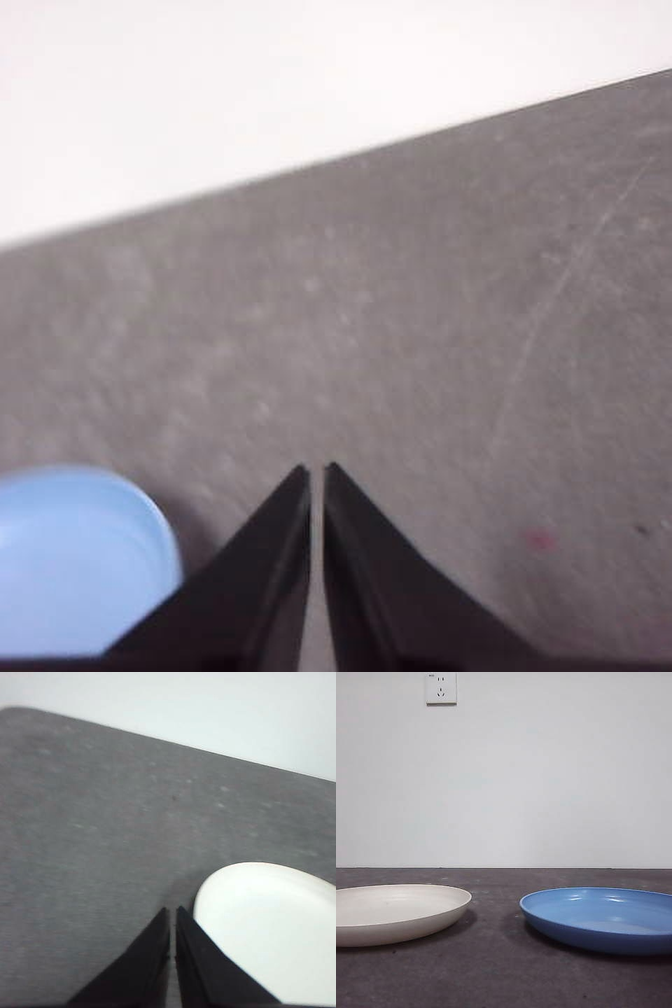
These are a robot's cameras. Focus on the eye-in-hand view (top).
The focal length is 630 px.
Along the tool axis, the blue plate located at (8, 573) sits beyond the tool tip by 14 cm.
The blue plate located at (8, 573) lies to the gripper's left.
